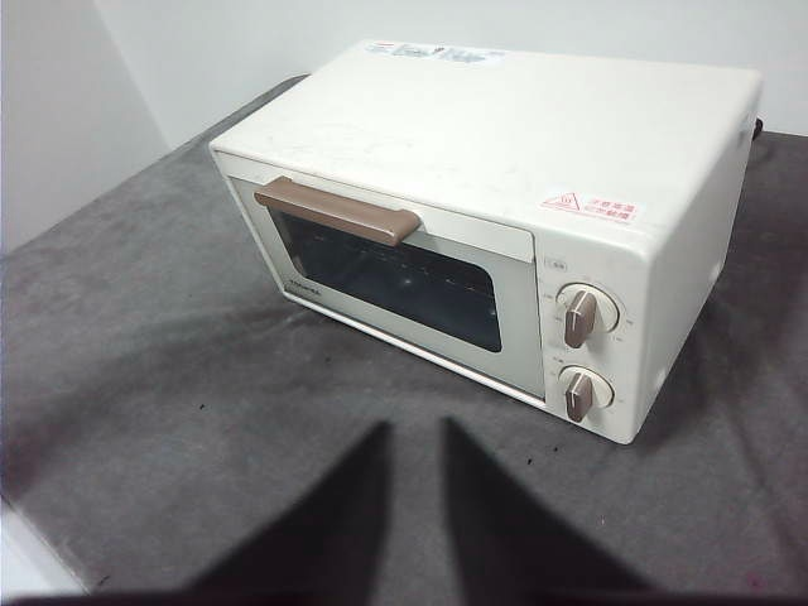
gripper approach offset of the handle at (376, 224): 25 centimeters
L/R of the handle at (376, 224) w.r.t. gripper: left
